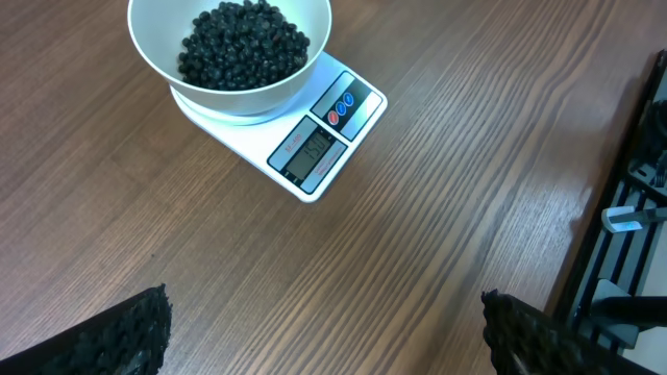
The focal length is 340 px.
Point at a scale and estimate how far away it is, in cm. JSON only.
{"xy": [297, 141], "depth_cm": 33.9}
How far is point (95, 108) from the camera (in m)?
0.348
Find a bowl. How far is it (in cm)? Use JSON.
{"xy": [161, 19], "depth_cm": 30.5}
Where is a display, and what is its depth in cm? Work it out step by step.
Location: (302, 163)
Opposite edges: (294, 174), (323, 137)
Size in pixels = √((323 - 294)² + (174 - 137)²) = 47 px
True size ≈ 4.9 cm
Depth = focal length × true size / size in pixels = 340 × 4.9 / 47 = 35.4 cm
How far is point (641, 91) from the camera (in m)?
0.444
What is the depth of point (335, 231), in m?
0.337
